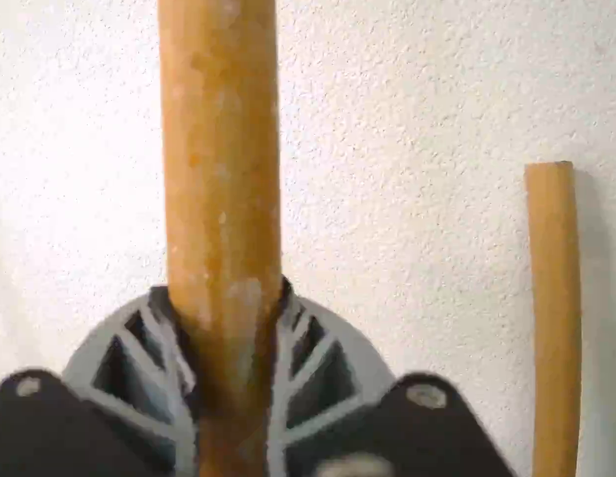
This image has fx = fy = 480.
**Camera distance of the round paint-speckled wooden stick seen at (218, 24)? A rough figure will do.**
Roughly 8 cm.

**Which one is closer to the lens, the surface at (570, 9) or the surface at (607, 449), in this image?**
The surface at (570, 9) sits closer.

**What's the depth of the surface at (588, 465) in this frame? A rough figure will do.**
I'd estimate 40 cm.

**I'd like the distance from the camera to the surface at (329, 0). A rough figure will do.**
The depth is 35 cm.

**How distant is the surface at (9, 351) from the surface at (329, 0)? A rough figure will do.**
Roughly 69 cm in a straight line.

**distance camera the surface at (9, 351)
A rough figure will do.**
Close to 69 cm.

